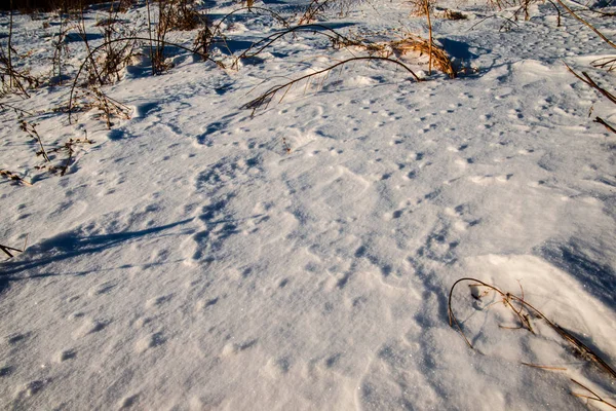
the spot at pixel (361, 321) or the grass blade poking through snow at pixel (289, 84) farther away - the grass blade poking through snow at pixel (289, 84)
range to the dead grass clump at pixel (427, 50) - 235 centimeters
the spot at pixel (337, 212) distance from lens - 143 centimeters
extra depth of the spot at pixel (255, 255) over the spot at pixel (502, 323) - 23 centimeters
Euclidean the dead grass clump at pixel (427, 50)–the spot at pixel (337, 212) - 142 centimeters
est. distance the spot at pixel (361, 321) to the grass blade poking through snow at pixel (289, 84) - 146 centimeters
